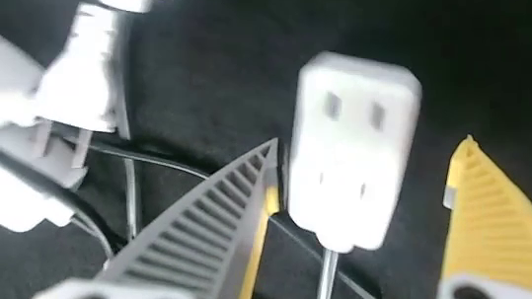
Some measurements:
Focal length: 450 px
The actual length of the outlet socket at (345, 169) is close to 2.4 inches.
The outlet socket at (345, 169) is approximately 1.3 inches in width.
The camera sees the outlet socket at (345, 169) at a depth of 5.0 inches.
